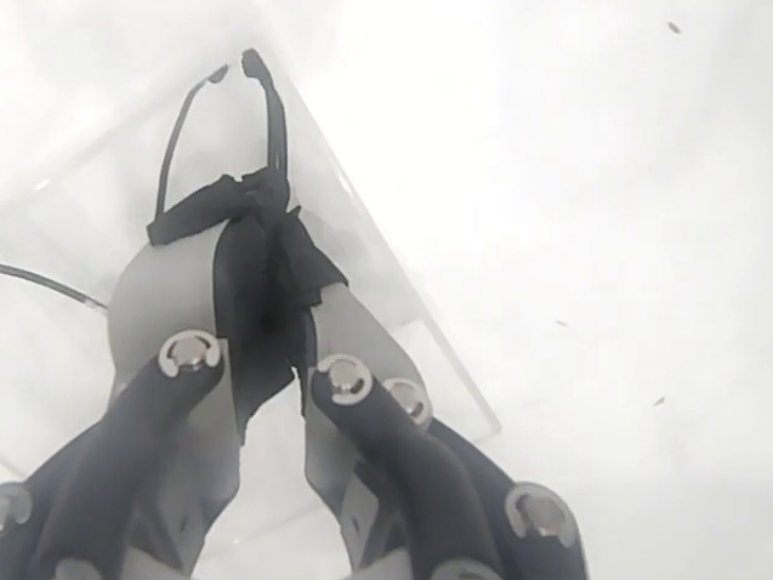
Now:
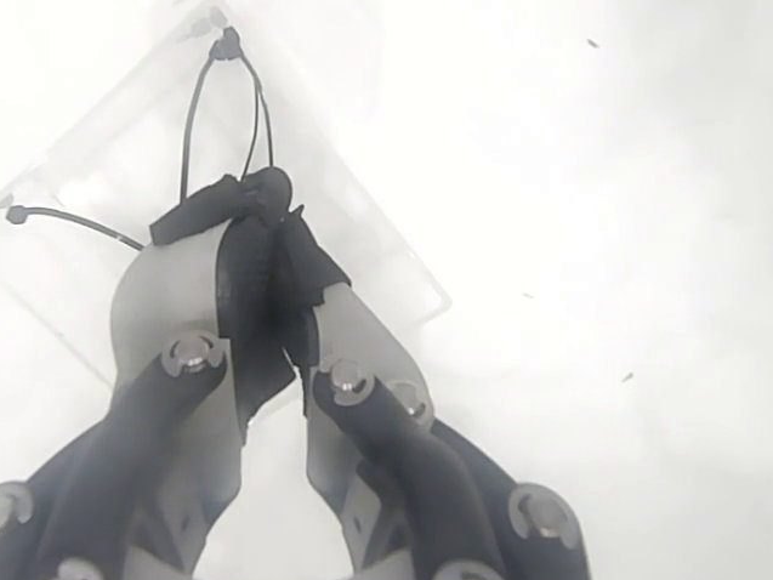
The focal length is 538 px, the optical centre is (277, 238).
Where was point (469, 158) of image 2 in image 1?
[503, 170]
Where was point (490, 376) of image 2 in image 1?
[509, 406]
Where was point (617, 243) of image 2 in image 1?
[662, 262]
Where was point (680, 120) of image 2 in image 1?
[751, 123]
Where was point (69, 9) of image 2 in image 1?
out of view
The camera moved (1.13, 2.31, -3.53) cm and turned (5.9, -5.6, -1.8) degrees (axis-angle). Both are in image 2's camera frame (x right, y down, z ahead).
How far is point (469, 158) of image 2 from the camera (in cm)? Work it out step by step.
Match in image 1: (503, 170)
Lens distortion: small
Without the rotation = (503, 170) rotated by (-5.9, 5.6, 1.8) degrees = (567, 232)
Parallax in x = 567 - 469 = 98 px
Pixels from centre = 567 - 277 = 290 px
Depth = (focal length · move right - pixels from centre · move ahead) / parallax = (538 · 1.13 - 290 · (-3.53)) / 98 = (607.94 - (-1023.7)) / 98 = 1631.64 / 98 = 16.6 cm
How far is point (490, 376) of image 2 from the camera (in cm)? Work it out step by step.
Match in image 1: (509, 406)
Lens distortion: small
Without the rotation = (509, 406) rotated by (-5.9, 5.6, 1.8) degrees = (579, 488)
Parallax in y = 488 - 376 = 112 px
Pixels from centre = 488 - 238 = 250 px
Depth = (focal length · move down - pixels from centre · move ahead) / parallax = (538 · 2.31 - 250 · (-3.53)) / 112 = (1242.78 - (-882.5)) / 112 = 2125.28 / 112 = 19.0 cm
